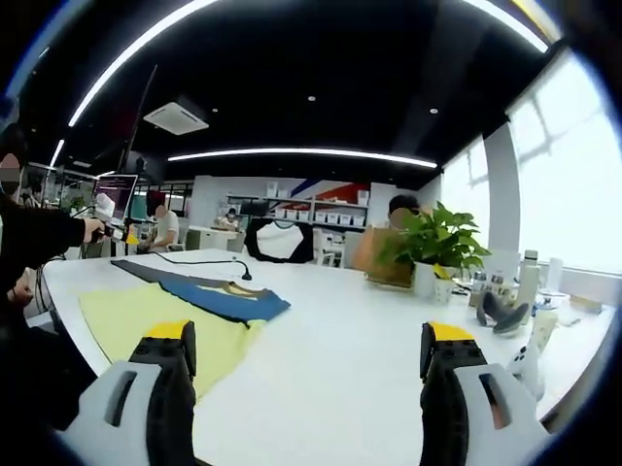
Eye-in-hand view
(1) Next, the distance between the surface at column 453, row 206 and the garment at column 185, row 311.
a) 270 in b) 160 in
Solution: b) 160 in
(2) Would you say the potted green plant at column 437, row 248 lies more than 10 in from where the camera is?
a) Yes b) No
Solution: a) Yes
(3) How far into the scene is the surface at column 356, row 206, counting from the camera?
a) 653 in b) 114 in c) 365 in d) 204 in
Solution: d) 204 in
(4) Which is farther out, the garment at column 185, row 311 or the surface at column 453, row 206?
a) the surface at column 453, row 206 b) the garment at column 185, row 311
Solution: a) the surface at column 453, row 206
